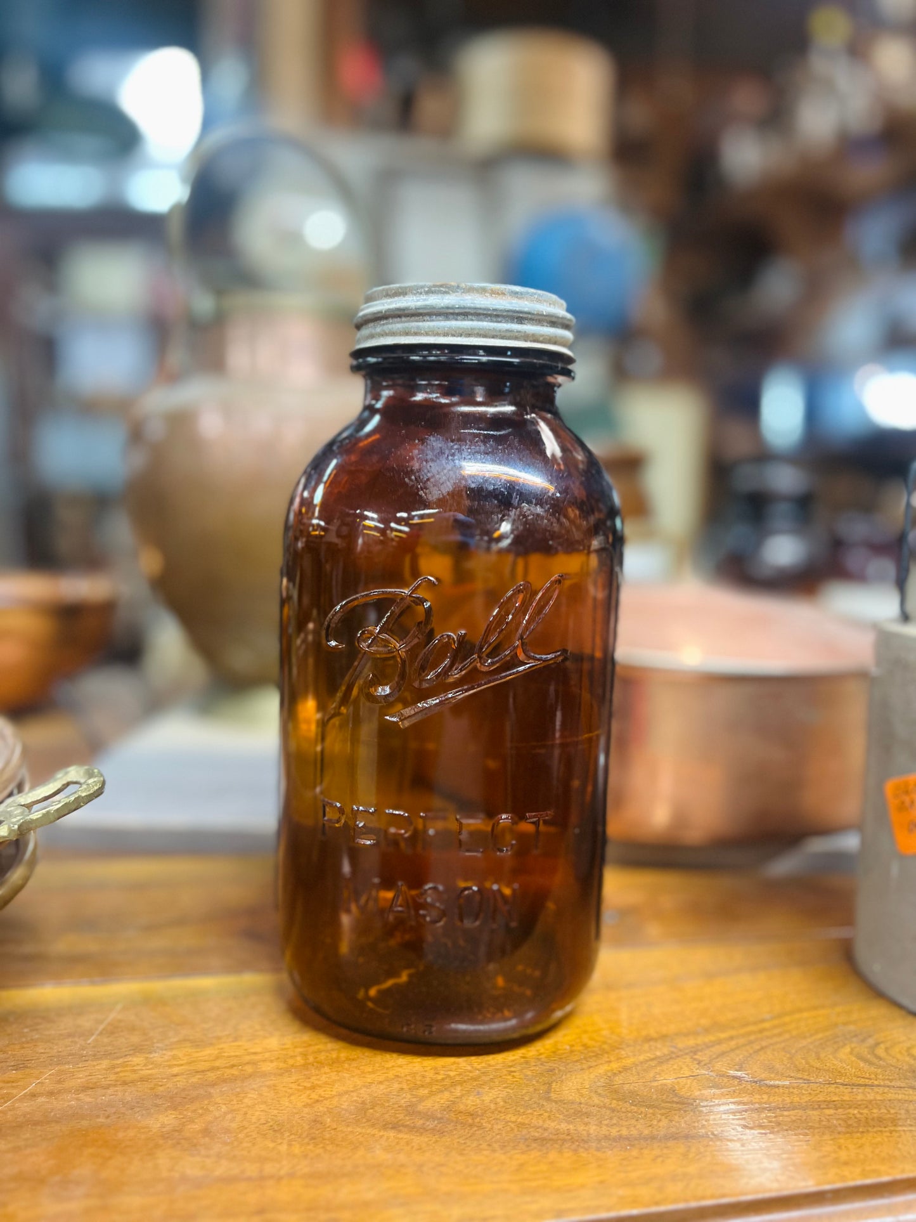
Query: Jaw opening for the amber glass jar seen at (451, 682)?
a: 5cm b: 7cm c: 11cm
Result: c: 11cm
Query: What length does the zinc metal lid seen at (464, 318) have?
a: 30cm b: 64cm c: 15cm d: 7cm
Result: d: 7cm
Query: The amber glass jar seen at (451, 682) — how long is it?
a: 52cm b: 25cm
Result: b: 25cm
